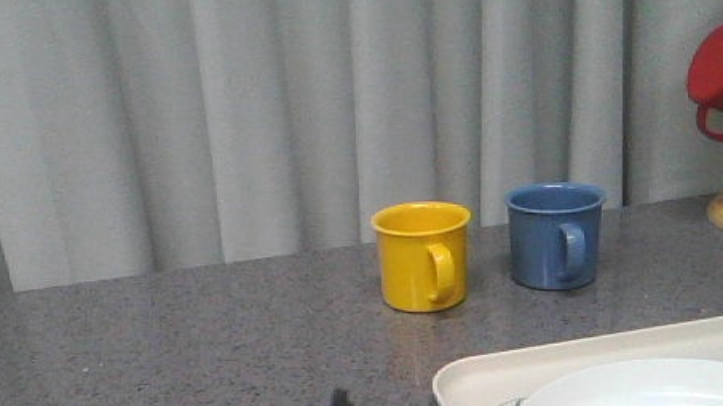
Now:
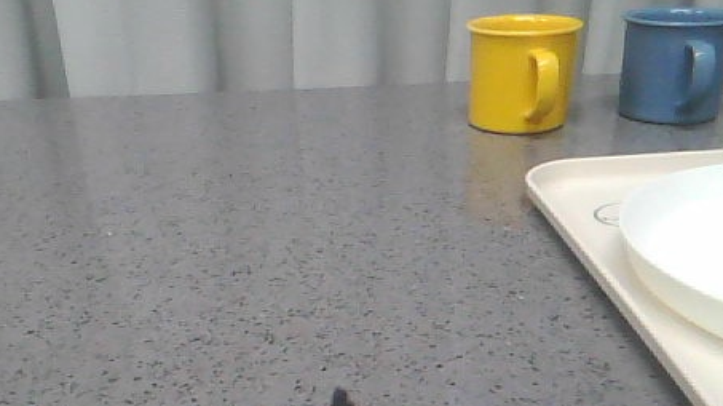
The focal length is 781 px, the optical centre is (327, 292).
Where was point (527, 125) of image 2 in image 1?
[433, 305]
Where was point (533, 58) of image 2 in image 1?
[431, 254]
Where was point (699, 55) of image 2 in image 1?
[571, 238]
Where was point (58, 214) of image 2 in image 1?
out of view
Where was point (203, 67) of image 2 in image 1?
[138, 252]
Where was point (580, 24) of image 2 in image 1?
[468, 216]
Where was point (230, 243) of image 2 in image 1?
out of view
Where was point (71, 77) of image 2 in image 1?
[13, 274]
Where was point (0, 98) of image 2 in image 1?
out of view
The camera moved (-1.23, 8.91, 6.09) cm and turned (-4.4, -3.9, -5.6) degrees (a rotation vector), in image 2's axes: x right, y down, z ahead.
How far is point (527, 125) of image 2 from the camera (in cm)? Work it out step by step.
Match in image 1: (433, 305)
Lens distortion: small
Without the rotation = (433, 305) rotated by (4.4, 3.9, 5.6) degrees = (489, 258)
Shift in y = 258 - 125 = 133 px
Pixels from centre = 258 - 292 = -34 px
Depth = (focal length * move down - pixels from centre * move ahead) / shift = (781 * 8.91 - (-34) * 6.09) / 133 = (6958.71 - (-207.06)) / 133 = 7165.77 / 133 = 53.9 cm
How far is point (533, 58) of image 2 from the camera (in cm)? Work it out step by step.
Match in image 1: (431, 254)
Lens distortion: small
Without the rotation = (431, 254) rotated by (4.4, 3.9, 5.6) degrees = (493, 206)
Shift in y = 206 - 58 = 148 px
Pixels from centre = 206 - 292 = -86 px
Depth = (focal length * move down - pixels from centre * move ahead) / shift = (781 * 8.91 - (-86) * 6.09) / 148 = (6958.71 - (-523.74)) / 148 = 7482.45 / 148 = 50.6 cm
